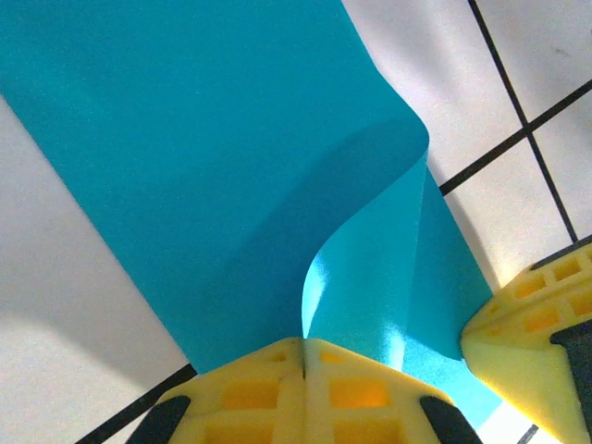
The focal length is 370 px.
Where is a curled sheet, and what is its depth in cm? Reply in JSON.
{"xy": [231, 139], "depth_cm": 10.3}
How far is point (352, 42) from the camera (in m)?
0.119
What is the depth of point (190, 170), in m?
0.098
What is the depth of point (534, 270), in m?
0.130
